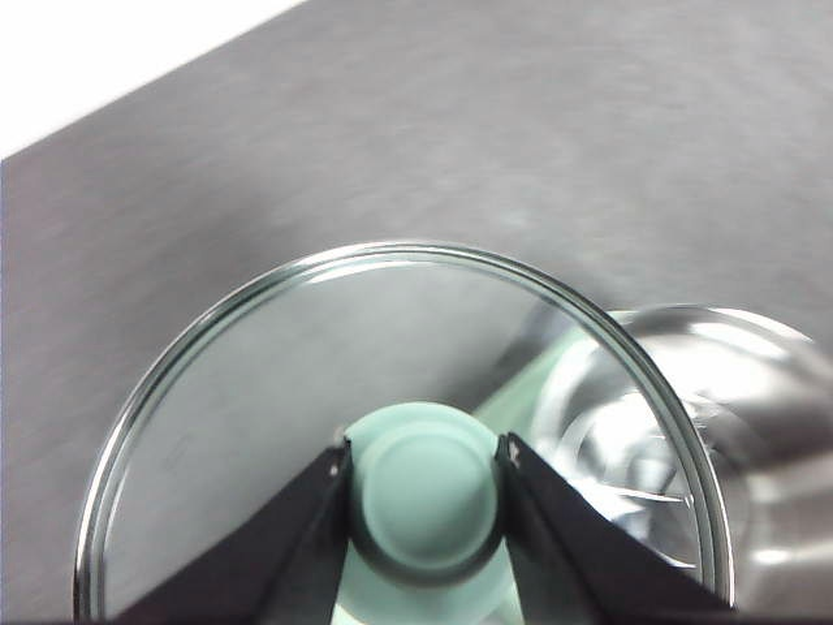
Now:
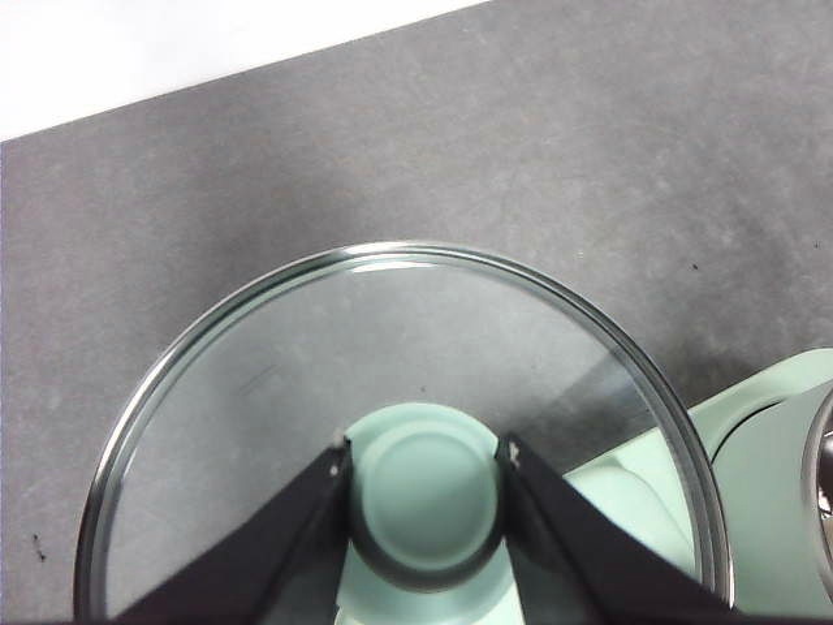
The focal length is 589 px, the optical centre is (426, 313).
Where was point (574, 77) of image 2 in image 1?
[343, 93]
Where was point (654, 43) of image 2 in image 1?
[419, 42]
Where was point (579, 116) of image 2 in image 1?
[354, 132]
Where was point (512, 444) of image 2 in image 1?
on the gripper
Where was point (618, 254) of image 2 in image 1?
hidden
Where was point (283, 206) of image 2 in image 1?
[49, 298]
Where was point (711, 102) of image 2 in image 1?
[483, 88]
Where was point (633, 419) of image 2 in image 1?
hidden
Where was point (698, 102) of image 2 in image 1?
[470, 91]
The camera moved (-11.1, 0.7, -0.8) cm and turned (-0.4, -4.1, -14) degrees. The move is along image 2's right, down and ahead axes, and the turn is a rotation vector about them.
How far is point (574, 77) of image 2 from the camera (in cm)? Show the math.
Match in image 1: (343, 93)
Lens distortion: small
With the camera's turn undone = (343, 93) rotated by (0.4, 4.1, 14) degrees = (441, 81)
Shift in x = 441 - 574 = -133 px
Pixels from centre = 441 - 426 = 15 px
Depth = (focal length × move right - pixels from centre × move ahead) / shift = (589 × (-11.1) - 15 × (-0.8)) / (-133) = (-6537.9 - (-12)) / (-133) = -6525.9 / (-133) = 49.1 cm
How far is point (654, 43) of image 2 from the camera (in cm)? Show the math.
Match in image 1: (419, 42)
Lens distortion: small
With the camera's turn undone = (419, 42) rotated by (0.4, 4.1, 14) degrees = (528, 47)
Shift in x = 528 - 654 = -126 px
Pixels from centre = 528 - 426 = 102 px
Depth = (focal length × move right - pixels from centre × move ahead) / shift = (589 × (-11.1) - 102 × (-0.8)) / (-126) = (-6537.9 - (-81.6)) / (-126) = -6456.3 / (-126) = 51.2 cm
